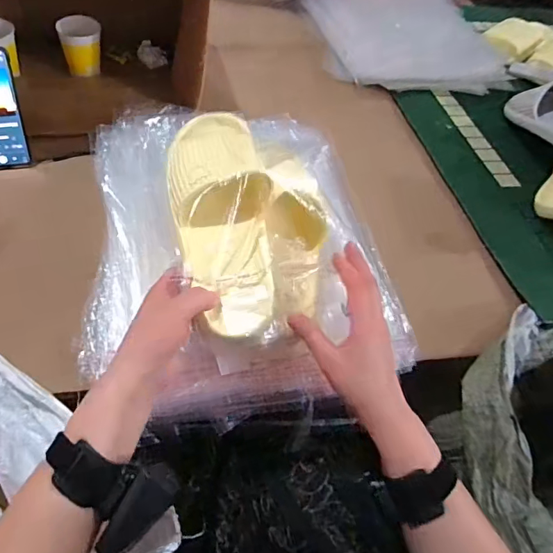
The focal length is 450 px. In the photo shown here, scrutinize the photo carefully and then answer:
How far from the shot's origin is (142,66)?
0.763 metres

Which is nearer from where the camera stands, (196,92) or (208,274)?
(208,274)

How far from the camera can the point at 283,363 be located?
19.54 inches

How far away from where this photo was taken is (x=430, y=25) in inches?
38.95

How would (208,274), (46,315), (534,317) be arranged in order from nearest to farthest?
(208,274), (46,315), (534,317)

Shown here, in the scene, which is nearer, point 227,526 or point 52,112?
point 227,526

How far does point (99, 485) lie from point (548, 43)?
1.239 meters

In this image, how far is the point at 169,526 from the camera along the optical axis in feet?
1.265

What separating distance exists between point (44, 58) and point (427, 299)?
2.655 ft

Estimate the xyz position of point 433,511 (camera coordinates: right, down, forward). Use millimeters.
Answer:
(128, 194, 421)

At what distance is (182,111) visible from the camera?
0.662 meters

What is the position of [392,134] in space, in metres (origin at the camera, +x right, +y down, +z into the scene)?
(0.206, -0.261, 0.816)

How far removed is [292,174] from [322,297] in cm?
14.6

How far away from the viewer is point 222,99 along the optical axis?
811mm

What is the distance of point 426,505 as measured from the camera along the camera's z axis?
423mm

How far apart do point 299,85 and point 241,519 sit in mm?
755

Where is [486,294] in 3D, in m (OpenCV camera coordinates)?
(0.288, 0.019, 0.673)

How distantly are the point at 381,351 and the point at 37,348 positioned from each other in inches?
13.82

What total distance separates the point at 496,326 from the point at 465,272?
8.1 cm

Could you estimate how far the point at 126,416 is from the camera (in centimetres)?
35.8

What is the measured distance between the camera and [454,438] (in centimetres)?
62.6

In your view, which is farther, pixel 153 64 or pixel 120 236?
pixel 153 64

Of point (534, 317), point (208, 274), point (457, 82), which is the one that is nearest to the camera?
point (208, 274)
